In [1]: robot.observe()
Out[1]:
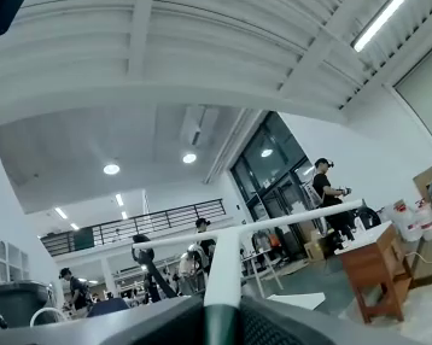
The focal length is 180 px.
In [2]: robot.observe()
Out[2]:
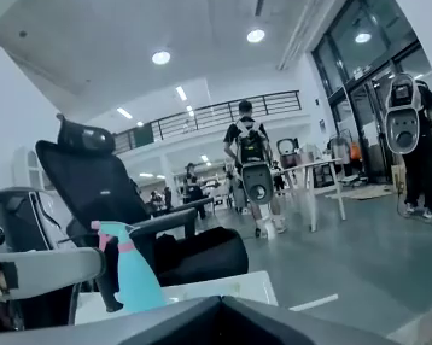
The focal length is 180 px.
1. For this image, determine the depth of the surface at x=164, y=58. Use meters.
5.19 m
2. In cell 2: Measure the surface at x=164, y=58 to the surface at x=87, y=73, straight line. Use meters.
2.70 m
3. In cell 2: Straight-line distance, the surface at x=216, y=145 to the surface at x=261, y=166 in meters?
4.56 m
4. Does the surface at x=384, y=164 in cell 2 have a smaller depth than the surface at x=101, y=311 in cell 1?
no
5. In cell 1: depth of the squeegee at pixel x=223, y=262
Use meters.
0.11 m
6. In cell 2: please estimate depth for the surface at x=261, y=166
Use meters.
1.84 m
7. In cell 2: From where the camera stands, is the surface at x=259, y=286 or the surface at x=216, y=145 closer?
the surface at x=259, y=286
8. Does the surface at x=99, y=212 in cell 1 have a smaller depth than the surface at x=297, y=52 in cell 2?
no
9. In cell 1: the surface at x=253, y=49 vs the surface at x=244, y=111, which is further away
the surface at x=244, y=111
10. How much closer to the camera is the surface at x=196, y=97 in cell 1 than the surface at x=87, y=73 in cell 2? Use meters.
3.38 m
